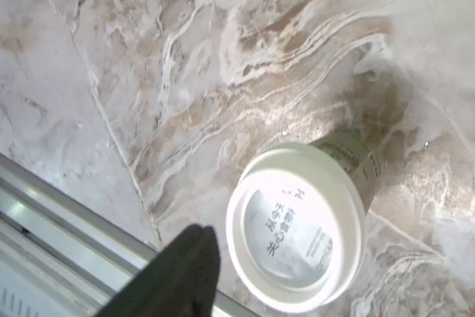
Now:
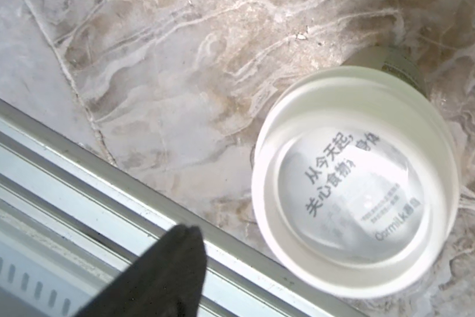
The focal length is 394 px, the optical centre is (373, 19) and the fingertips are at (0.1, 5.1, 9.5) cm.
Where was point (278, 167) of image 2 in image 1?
[243, 218]
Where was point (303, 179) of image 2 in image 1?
[264, 228]
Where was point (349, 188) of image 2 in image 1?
[295, 232]
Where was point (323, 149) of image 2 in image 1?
[275, 204]
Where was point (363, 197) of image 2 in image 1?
[304, 237]
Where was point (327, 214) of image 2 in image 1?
[282, 254]
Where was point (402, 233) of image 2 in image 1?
[327, 258]
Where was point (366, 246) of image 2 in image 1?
[308, 275]
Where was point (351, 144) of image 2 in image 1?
[290, 198]
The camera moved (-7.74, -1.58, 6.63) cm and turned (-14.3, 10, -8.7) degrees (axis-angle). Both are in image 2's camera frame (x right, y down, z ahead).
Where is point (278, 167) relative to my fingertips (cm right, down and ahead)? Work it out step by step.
Match in image 1: (243, 218)
Lens distortion: small
With the camera's turn undone = (243, 218) rotated by (14.3, -10, 8.7) degrees = (154, 91)
Parallax in x = 154 - 278 = -124 px
Pixels from centre = 154 - 373 = -219 px
Depth = (focal length × move right - pixels from centre × move ahead) / parallax = (394 × (-7.74) - (-219) × 6.63) / (-124) = (-3049.56 - (-1451.97)) / (-124) = -1597.59 / (-124) = 12.9 cm
Right of the camera ≈ -3.1 cm
Down from the camera ≈ 4.5 cm
From the fingertips = (right, down, depth) - fingertips = (-3.1, 4.5, 12.9) - (0.1, 5.1, 9.5) = (-3.2, -0.6, 3.4) cm
Is that point where the fingertips would close? no
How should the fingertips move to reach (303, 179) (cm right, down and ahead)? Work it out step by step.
Match in image 1: (264, 228)
Lens distortion: small
With the camera's turn undone = (264, 228) rotated by (14.3, -10, 8.7) degrees = (176, 102)
Parallax in x = 176 - 303 = -127 px
Pixels from centre = 176 - 373 = -197 px
Depth = (focal length × move right - pixels from centre × move ahead) / parallax = (394 × (-7.74) - (-197) × 6.63) / (-127) = (-3049.56 - (-1306.11)) / (-127) = -1743.45 / (-127) = 13.7 cm
Right of the camera ≈ -2.4 cm
Down from the camera ≈ 5.2 cm
From the fingertips = (right, down, depth) - fingertips = (-2.4, 5.2, 13.7) - (0.1, 5.1, 9.5) = (-2.5, 0.1, 4.2) cm
Is that point where the fingertips would close? no
